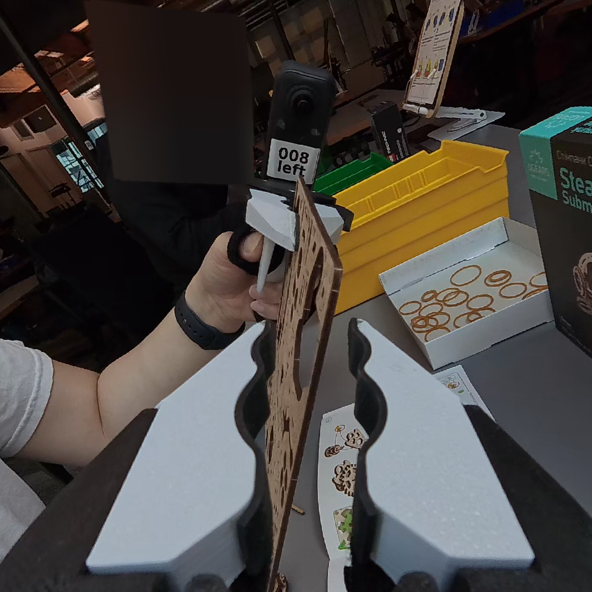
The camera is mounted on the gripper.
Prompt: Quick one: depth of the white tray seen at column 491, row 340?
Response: 36.9 centimeters.

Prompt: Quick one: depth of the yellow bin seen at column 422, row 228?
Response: 52.1 centimeters.

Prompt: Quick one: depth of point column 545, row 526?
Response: 6.0 centimeters.

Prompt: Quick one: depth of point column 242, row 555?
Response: 6.6 centimeters.

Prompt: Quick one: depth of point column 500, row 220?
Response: 51.6 centimeters.

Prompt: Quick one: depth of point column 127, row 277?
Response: 148.7 centimeters.

